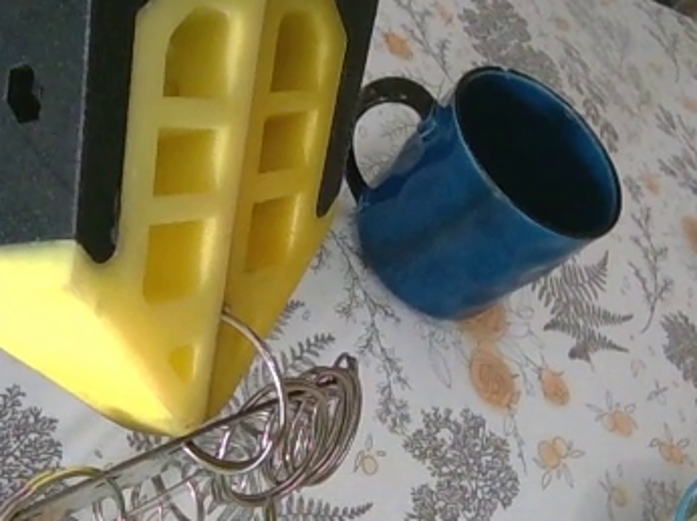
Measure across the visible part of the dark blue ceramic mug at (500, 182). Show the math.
Physical size ≈ 11.3 cm
Endpoints: (357, 210), (610, 162)
Size in pixels = √((610 − 357)² + (210 − 162)²) = 258 px
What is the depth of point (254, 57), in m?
0.090
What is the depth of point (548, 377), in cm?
39.0
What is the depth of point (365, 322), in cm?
35.2
